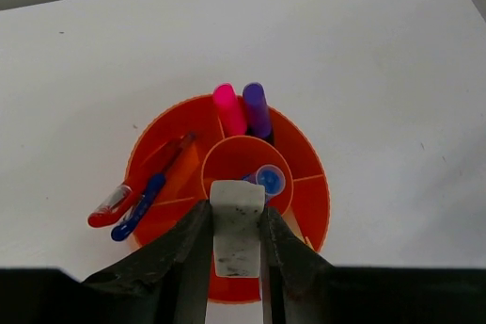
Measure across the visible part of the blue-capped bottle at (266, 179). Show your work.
Real size: about 1.7 cm
Edge pixels: (257, 170), (281, 194)
Size in the image = sqrt((281 - 257)^2 + (194 - 170)^2) = 34 px
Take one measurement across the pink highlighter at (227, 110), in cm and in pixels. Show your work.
Real size: about 1.7 cm
Edge pixels: (218, 114), (240, 106)
Size in the image = sqrt((240 - 218)^2 + (114 - 106)^2) = 23 px
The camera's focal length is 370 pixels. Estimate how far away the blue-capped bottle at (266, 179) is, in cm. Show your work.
Distance from the camera = focal length * real size / size in the image = 370 * 1.7 / 34 = 18.5 cm
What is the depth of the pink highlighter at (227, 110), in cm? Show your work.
Distance from the camera = focal length * real size / size in the image = 370 * 1.7 / 23 = 27.3 cm
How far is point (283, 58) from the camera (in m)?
0.430
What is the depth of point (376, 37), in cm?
50.1
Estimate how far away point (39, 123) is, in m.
0.311
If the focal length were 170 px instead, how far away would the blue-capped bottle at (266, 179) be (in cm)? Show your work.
Distance from the camera = focal length * real size / size in the image = 170 * 1.7 / 34 = 8.5 cm
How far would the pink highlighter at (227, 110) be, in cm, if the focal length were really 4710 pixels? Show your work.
Distance from the camera = focal length * real size / size in the image = 4710 * 1.7 / 23 = 348.1 cm
